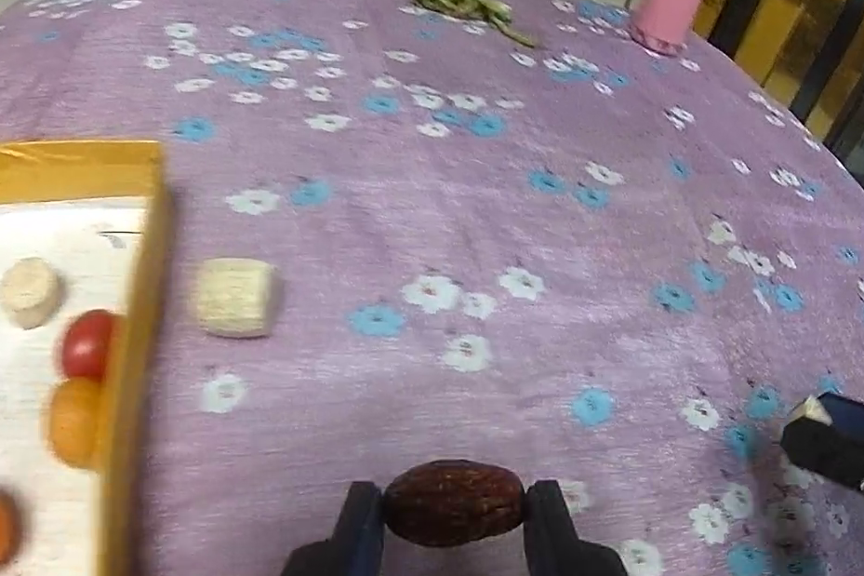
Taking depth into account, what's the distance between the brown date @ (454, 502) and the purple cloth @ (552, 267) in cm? roughly 19.6 cm
